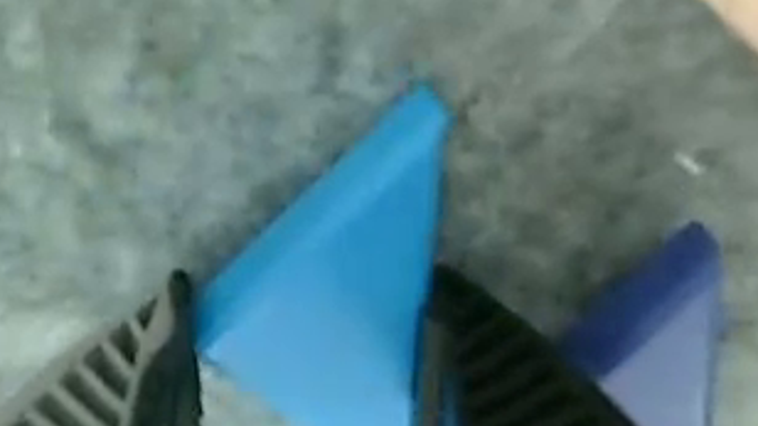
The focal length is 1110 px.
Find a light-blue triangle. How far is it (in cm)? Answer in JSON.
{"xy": [308, 321], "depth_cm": 11.2}
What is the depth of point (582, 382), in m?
0.105
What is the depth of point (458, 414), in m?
0.101
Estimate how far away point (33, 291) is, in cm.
11.7
